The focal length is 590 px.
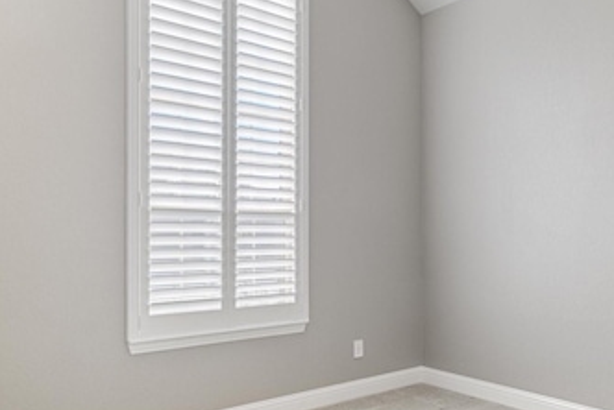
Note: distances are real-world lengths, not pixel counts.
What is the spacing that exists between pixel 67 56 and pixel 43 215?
31.4 inches

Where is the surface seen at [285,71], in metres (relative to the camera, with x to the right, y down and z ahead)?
(-0.11, -0.85, 3.91)

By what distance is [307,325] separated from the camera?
3.93 meters

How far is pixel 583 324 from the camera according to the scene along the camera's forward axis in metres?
3.29

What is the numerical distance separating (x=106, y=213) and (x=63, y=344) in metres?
0.68

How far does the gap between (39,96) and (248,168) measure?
3.67 ft

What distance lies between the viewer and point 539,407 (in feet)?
11.5

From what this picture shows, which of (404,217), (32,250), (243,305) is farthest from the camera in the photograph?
(404,217)

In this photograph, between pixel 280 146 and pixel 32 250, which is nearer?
pixel 32 250

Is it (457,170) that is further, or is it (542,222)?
(457,170)

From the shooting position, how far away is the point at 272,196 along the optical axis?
3.82m

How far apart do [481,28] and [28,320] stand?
128 inches

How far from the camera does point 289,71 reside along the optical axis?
3.92 metres

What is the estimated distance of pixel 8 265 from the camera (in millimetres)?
3053

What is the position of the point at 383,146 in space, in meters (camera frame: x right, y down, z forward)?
(0.58, -0.42, 4.34)

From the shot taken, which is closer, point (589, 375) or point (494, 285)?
point (589, 375)

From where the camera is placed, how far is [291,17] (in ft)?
12.9

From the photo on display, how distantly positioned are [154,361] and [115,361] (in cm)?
20

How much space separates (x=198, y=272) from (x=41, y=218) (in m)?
0.82

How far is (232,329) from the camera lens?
3.62 meters

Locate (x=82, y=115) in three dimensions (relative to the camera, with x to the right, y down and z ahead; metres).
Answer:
(-1.10, -0.44, 3.27)

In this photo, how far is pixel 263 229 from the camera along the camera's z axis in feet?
12.4

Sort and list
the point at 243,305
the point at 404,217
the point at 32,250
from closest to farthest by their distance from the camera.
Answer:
the point at 32,250 < the point at 243,305 < the point at 404,217
